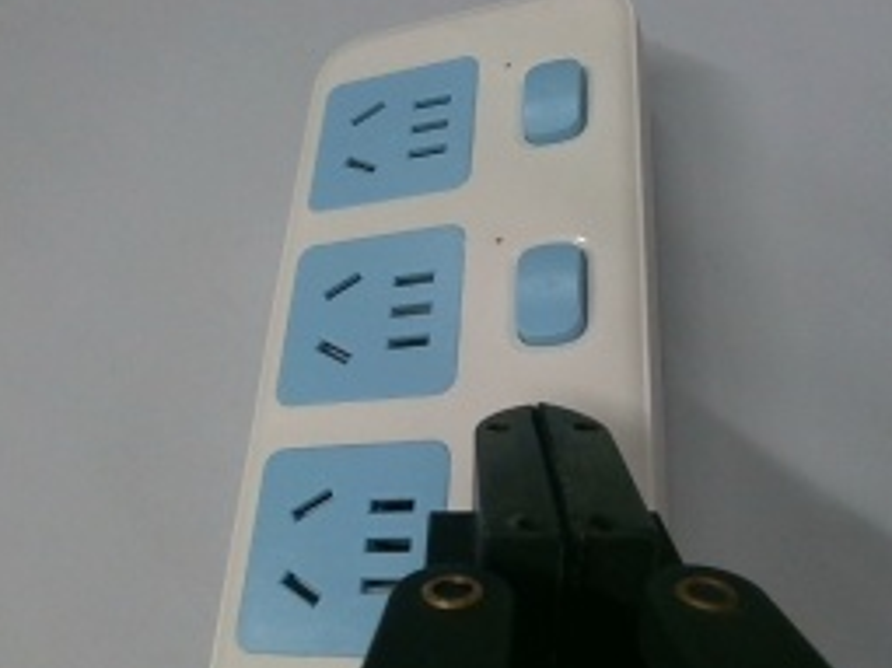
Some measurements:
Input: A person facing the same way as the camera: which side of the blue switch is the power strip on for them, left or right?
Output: left
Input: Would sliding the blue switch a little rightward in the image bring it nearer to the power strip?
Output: no
